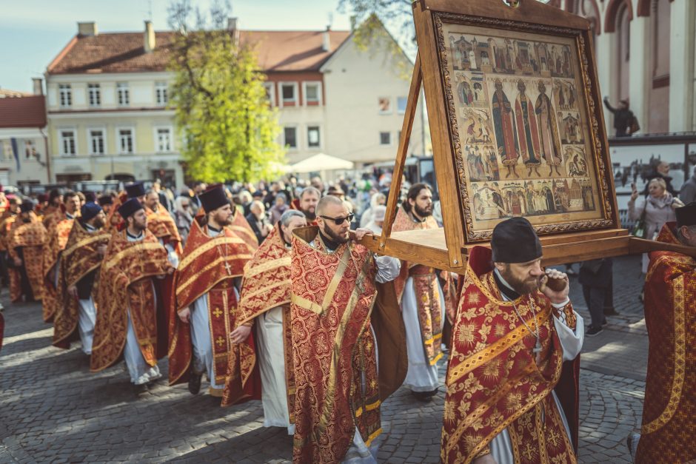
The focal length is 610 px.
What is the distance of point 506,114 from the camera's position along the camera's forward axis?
3693 mm

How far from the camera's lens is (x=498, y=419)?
9.91 feet

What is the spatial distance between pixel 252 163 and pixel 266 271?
27.4 m

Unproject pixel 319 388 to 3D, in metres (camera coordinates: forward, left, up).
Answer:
(4.54, 0.21, -1.16)

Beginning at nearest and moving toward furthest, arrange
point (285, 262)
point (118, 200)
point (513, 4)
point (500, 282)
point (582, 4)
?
point (500, 282) → point (513, 4) → point (285, 262) → point (118, 200) → point (582, 4)

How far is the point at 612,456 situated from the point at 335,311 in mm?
2502

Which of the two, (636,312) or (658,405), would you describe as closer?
(658,405)

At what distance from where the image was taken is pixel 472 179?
11.4 ft

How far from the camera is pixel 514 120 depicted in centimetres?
373

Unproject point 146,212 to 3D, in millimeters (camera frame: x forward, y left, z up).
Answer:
(9359, 3066, 294)

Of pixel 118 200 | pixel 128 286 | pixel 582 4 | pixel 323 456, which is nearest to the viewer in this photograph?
pixel 323 456

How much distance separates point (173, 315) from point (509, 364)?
15.4 ft

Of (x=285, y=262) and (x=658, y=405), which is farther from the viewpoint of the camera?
(x=285, y=262)

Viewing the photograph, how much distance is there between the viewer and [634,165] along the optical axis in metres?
13.1

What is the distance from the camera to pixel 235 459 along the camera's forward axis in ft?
17.2

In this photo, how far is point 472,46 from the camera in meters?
3.59

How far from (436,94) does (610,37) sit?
1979 cm

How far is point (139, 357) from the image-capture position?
7359 millimetres

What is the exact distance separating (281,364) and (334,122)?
41.6 meters

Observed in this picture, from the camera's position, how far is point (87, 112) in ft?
150

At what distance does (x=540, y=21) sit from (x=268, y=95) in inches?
1700

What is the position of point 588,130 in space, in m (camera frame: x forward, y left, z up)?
(3.92, -1.54, 0.65)

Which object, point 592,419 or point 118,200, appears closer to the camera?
point 592,419
